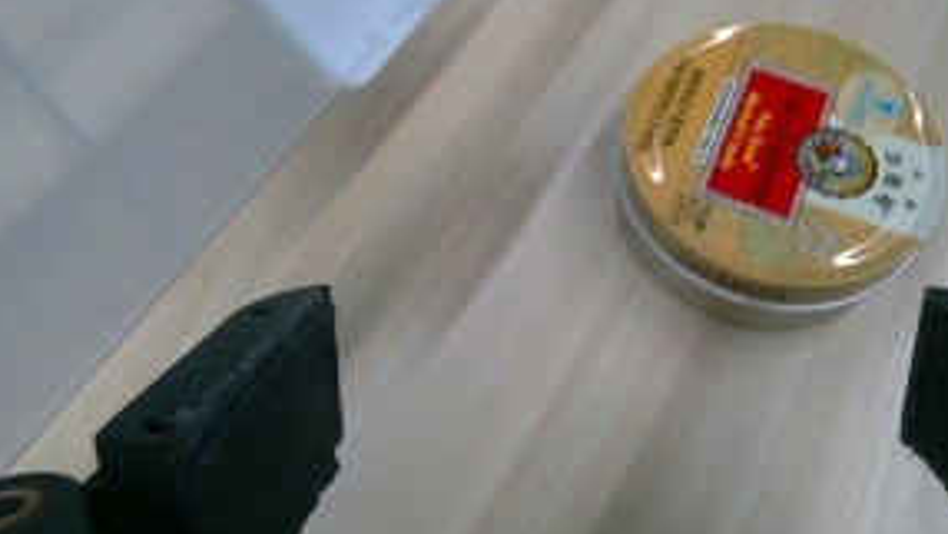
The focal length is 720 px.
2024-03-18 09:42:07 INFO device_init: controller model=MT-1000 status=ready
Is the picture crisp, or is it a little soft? The picture is a little soft, with fine details and small lettering looking blurred.
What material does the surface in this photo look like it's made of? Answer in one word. Wood
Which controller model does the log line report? The log line reports the controller model as MT-1000.
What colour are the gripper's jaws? Black or very dark
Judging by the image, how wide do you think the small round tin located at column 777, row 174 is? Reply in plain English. About 2.7in.
